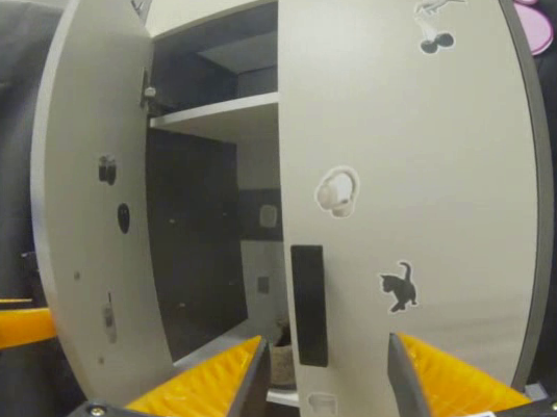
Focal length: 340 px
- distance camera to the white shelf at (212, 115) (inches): 17.9
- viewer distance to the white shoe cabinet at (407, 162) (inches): 10.8
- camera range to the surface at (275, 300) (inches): 27.4
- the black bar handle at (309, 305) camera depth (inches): 12.2
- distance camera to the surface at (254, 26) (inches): 17.6
